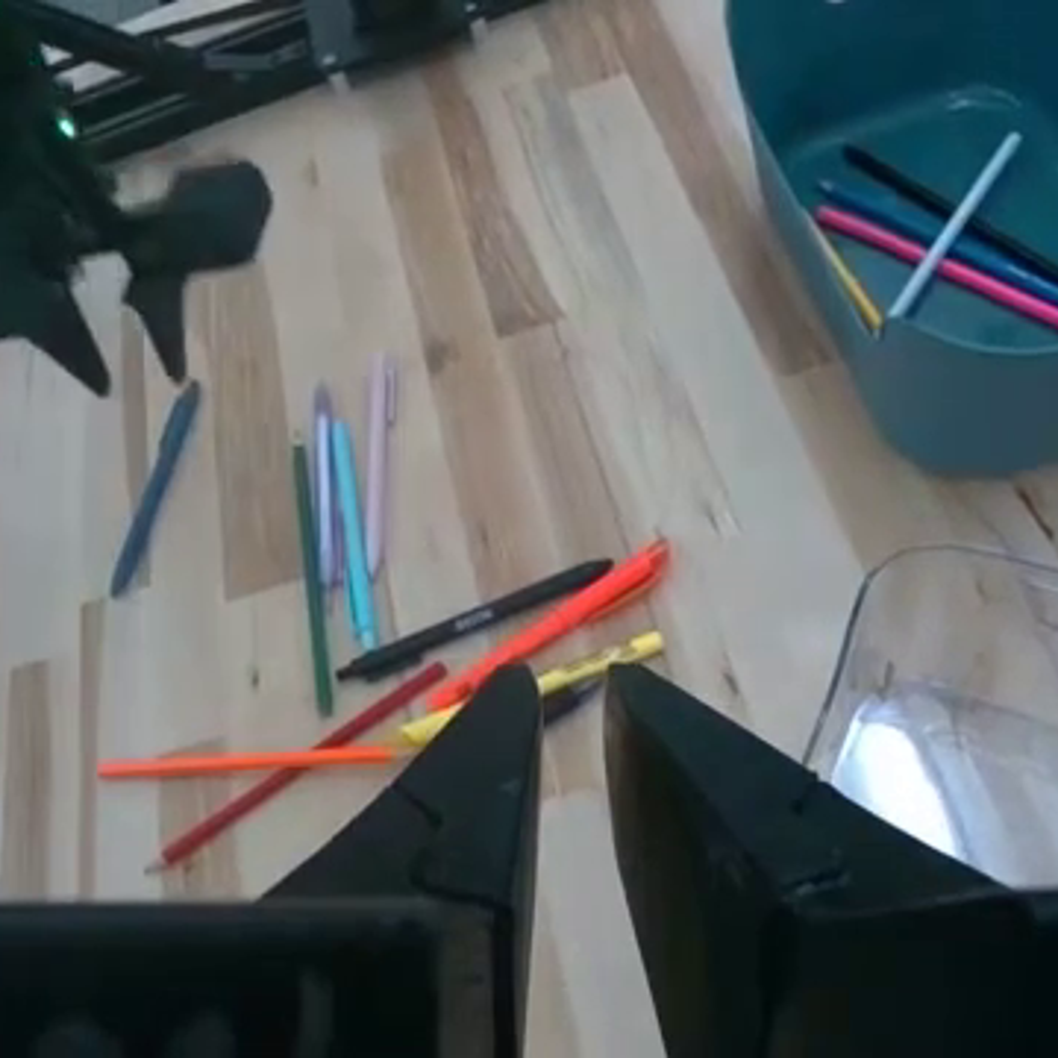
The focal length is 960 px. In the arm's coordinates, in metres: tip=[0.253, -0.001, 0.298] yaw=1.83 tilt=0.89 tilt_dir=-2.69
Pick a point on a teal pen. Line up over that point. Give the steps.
Teal pen: at (339, 427)
Going straight down, the gripper lands at: (683, 961)
Offset right in the image ≈ -0.164 m
Offset up in the image ≈ 0.280 m
Image right, in the arm's axes = (cos(yaw), sin(yaw)) = (cos(1.83), sin(1.83)) = (-0.256, 0.967)
Image up, in the arm's axes = (-sin(yaw), cos(yaw)) = (-0.967, -0.256)
Move = offset right × image right + offset up × image up = -0.164 × (-0.256, 0.967) + 0.280 × (-0.967, -0.256) = (-0.229, -0.230) m
Goal = tip + move = (0.253, -0.001) + (-0.229, -0.230) = (0.024, -0.231) m
Distance to move = √((-0.229)² + (-0.230)²) = 0.325 m
Already lined up (within 0.02 m)? 0.325 ≥ 0.02, so no
